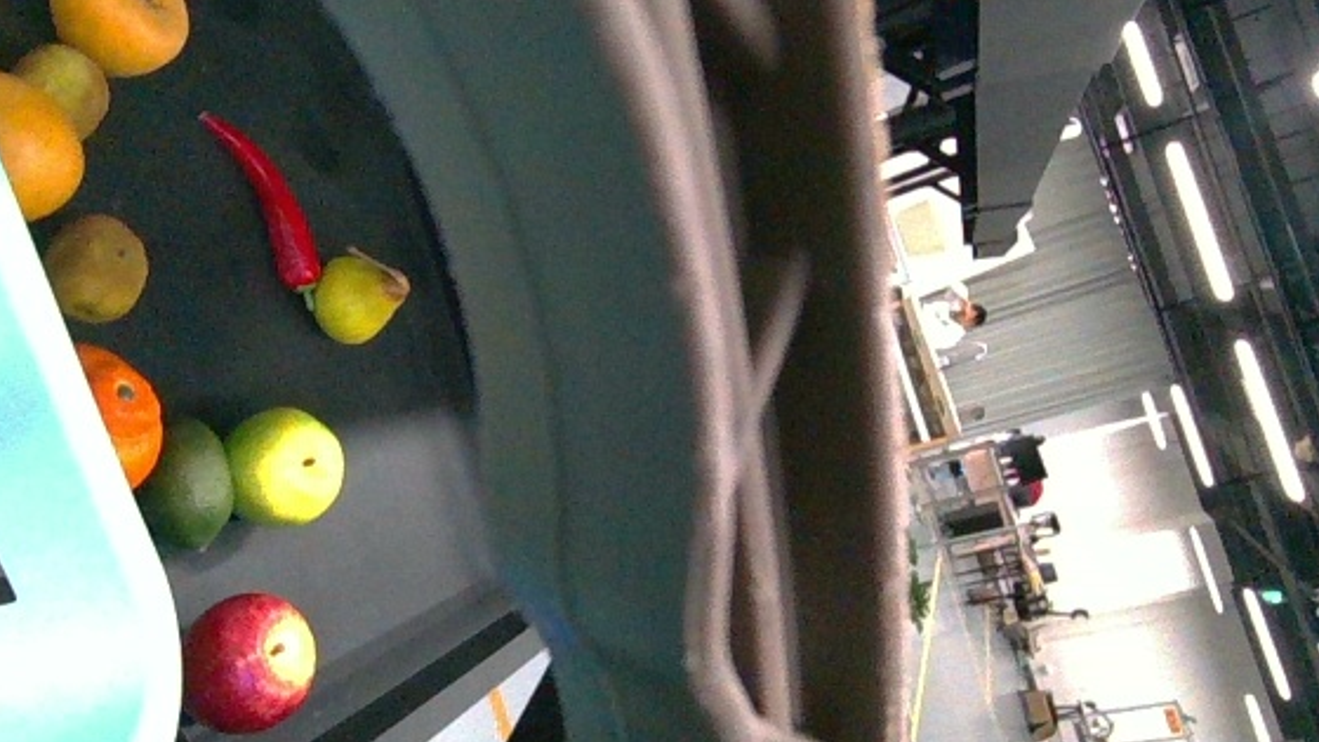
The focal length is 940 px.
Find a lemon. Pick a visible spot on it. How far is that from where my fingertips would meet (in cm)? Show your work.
Where the fingertips would meet: at (672, 582), depth ~ 10.2 cm
Lemon: at (286, 455), depth ~ 60.6 cm
Forward = object depth - fingertip depth = 60.6 - 10.2 = 50.4 cm
Right of the fingertips ~ -20.5 cm
Down from the fingertips ~ 2.5 cm
Total distance = sqrt(forward**2 + right**2 + down**2) = sqrt(50.4**2 + (-20.5)**2 + 2.5**2) = 54.5 cm
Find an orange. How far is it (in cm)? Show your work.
Pixel: (34, 133)
Edge pixels: (9, 73), (62, 204)
Size in pixels = sqrt((62 - 9)**2 + (204 - 73)**2) = 141 px
True size ~ 7.1 cm
Depth = focal length * true size / size in pixels = 940 * 7.1 / 141 = 47.3 cm
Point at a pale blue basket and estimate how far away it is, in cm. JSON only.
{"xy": [50, 686], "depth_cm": 23.2}
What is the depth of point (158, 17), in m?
0.60
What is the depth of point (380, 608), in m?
0.74
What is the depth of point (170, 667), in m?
0.24
